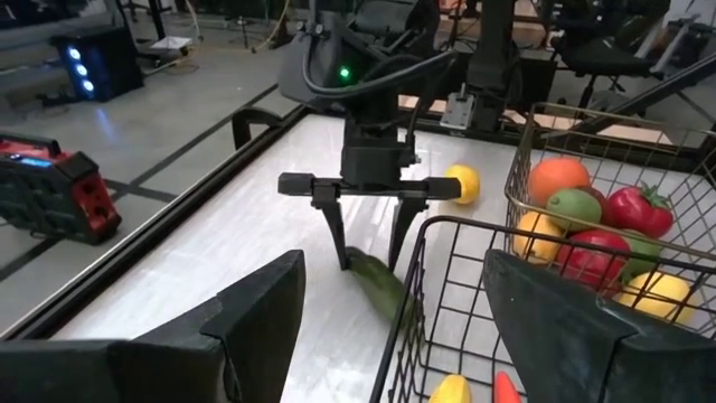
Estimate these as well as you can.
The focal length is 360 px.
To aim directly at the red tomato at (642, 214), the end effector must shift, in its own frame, down.
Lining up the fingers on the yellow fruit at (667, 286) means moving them 0.26 m right and 0.12 m down.
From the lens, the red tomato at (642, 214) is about 0.42 m away.
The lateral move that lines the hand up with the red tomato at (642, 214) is 0.32 m right.
